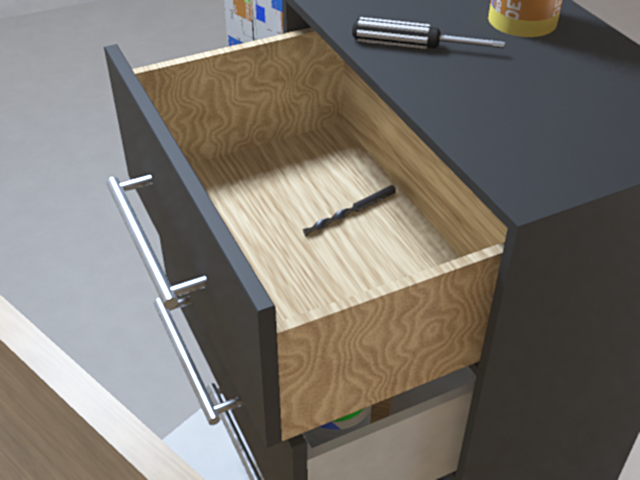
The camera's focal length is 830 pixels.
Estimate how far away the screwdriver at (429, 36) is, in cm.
67.8
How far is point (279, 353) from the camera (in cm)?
52.6
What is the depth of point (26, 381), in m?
0.512
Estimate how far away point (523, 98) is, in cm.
63.8
